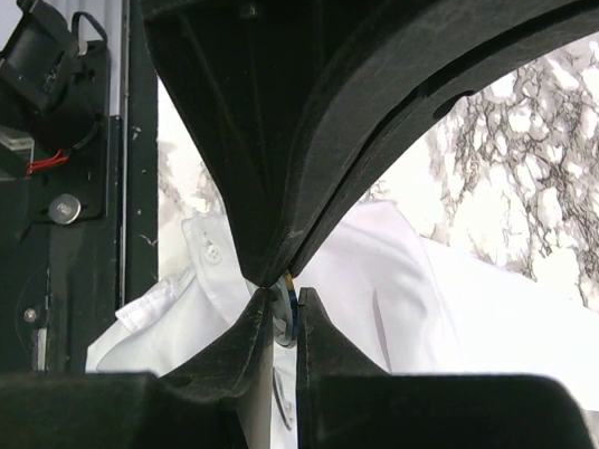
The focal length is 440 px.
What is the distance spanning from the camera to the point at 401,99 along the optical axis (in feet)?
0.241

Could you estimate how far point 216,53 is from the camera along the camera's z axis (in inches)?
3.76

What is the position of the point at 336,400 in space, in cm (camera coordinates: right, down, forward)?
(0.3, 1.3, 3.2)

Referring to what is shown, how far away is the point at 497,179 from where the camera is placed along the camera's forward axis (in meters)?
0.414

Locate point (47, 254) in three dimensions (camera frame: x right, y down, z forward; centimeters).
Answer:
(-23.5, 2.8, 40.8)

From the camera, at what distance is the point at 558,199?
1.330 ft

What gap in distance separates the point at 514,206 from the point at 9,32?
429 mm

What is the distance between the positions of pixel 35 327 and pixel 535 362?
424 mm

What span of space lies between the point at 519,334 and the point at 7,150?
505mm

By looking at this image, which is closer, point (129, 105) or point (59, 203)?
point (59, 203)

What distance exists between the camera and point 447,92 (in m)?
0.078

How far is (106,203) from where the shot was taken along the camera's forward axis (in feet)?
1.386

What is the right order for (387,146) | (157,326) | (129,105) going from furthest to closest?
(129,105), (157,326), (387,146)

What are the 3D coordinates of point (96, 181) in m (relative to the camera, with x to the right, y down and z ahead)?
(-0.195, -0.041, 0.425)

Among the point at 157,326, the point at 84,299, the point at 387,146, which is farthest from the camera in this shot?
the point at 84,299

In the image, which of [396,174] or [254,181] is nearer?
[254,181]

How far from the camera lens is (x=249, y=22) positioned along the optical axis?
9.4 centimetres

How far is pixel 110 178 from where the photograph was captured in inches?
16.89

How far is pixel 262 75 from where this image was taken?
0.096m

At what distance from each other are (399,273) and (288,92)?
21.1 cm

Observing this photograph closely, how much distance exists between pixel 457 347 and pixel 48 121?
1.259 ft

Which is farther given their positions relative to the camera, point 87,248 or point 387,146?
point 87,248

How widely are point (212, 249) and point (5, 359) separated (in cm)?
26.9
